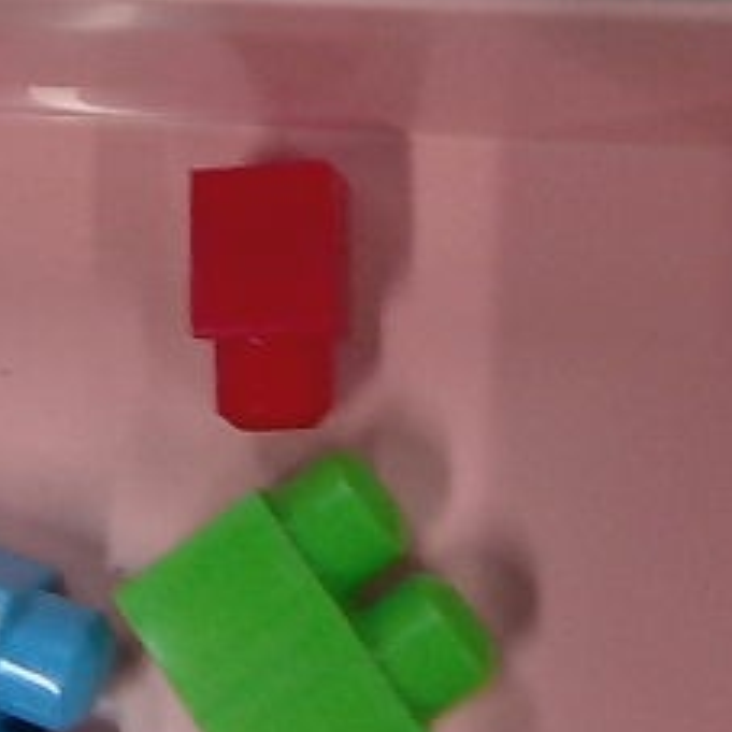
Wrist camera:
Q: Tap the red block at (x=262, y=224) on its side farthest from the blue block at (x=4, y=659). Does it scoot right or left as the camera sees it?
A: Left.
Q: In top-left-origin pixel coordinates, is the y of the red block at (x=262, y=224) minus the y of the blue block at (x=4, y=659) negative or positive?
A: Negative.
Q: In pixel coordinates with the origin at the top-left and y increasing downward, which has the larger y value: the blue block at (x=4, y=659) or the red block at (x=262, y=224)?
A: The blue block.
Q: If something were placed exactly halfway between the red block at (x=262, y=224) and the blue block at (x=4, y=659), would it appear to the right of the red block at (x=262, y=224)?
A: No.
